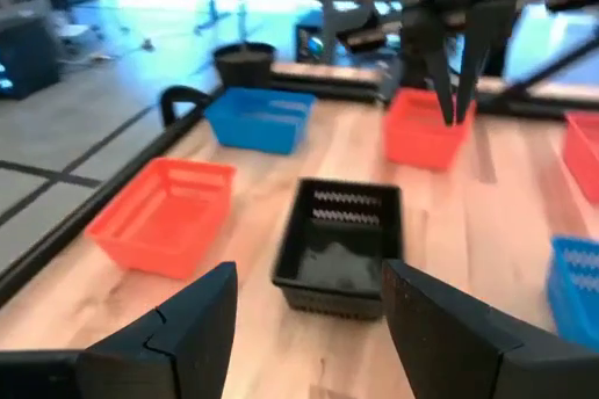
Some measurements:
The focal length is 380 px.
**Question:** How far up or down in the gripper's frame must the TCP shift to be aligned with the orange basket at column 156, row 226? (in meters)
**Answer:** It's 0.117 m down.

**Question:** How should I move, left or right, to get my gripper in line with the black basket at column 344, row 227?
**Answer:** Right, as far as I can tell.

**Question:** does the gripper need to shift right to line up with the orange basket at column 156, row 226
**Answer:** nope

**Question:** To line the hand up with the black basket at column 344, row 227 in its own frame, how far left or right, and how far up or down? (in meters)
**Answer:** It's 0.071 m right and 0.112 m down.

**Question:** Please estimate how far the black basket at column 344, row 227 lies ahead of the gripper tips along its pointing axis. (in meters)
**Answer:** Still 0.312 m.

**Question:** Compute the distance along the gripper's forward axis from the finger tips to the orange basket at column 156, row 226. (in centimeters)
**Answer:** 32.8 cm forward.

